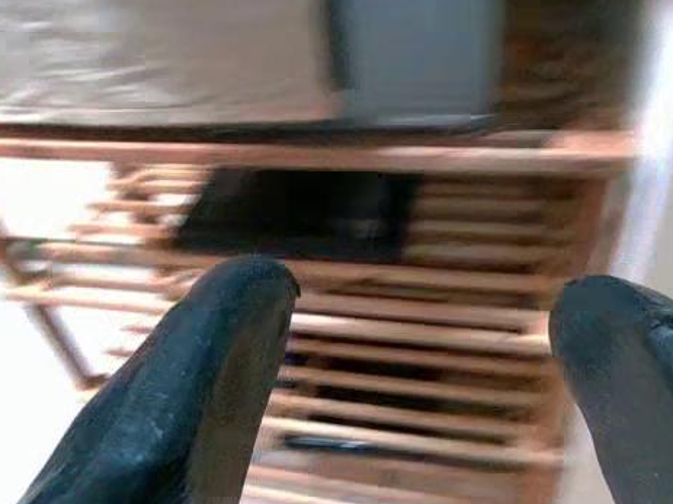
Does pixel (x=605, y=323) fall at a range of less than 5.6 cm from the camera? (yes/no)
no
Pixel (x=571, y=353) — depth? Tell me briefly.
Pixel (x=571, y=353) appears at a camera distance of 9.5 cm.
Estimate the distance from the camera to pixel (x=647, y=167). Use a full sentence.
From the viewpoint of this photo, pixel (x=647, y=167) is 32.0 cm away.
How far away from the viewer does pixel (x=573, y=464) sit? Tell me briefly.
From the lens, pixel (x=573, y=464) is about 56.8 cm away.
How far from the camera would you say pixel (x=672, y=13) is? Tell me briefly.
The camera depth at pixel (x=672, y=13) is 26.0 cm.
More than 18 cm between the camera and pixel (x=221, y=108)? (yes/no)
yes
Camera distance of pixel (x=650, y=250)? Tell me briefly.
Pixel (x=650, y=250) has a depth from the camera of 35.7 cm.
